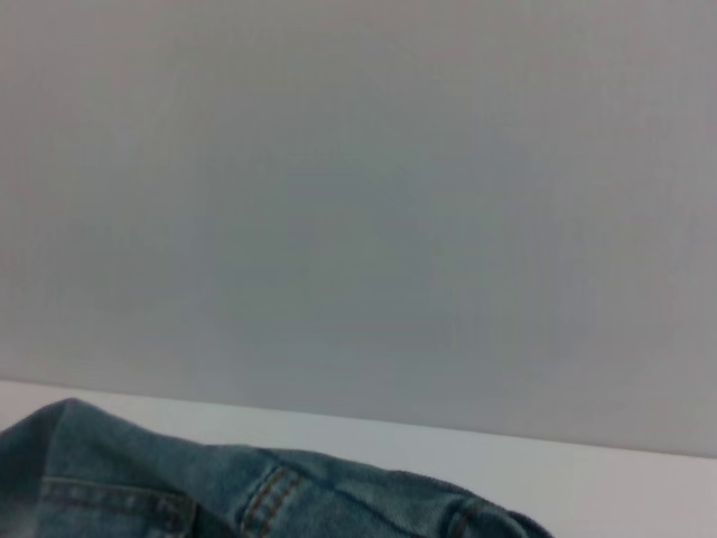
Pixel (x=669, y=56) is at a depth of 28 cm.
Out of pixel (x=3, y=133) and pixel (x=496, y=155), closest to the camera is pixel (x=496, y=155).
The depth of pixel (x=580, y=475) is 34 cm.
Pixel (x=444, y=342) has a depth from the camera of 38 cm.
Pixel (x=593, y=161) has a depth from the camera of 31 cm.
